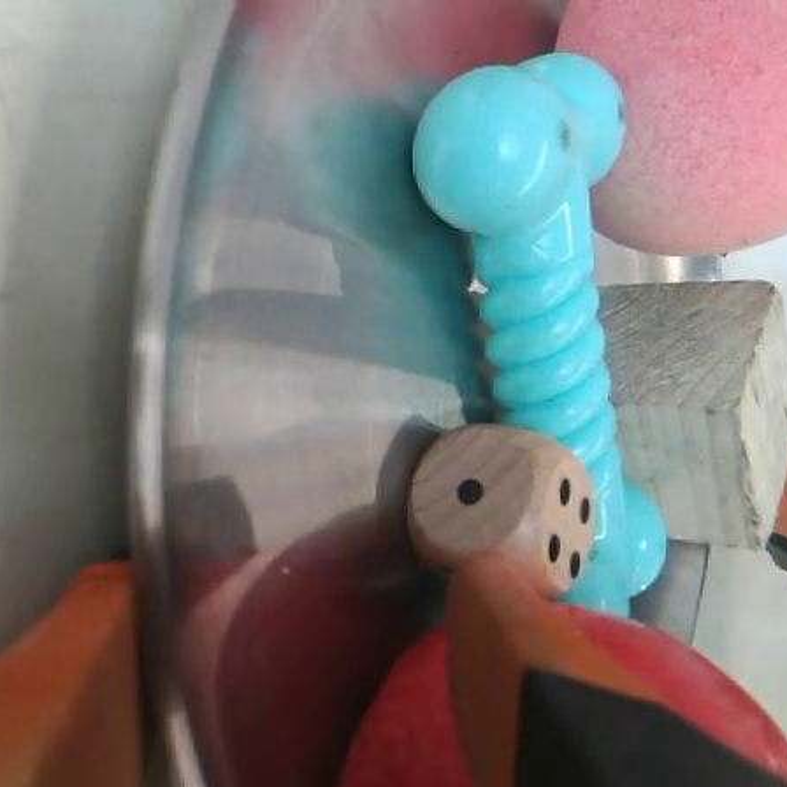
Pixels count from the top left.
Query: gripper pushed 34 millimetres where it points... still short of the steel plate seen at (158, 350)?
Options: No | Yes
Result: No
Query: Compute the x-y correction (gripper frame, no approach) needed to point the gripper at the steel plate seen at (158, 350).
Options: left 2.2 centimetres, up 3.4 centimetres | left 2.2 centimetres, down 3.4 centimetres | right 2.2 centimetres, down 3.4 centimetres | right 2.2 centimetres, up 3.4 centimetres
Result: left 2.2 centimetres, up 3.4 centimetres
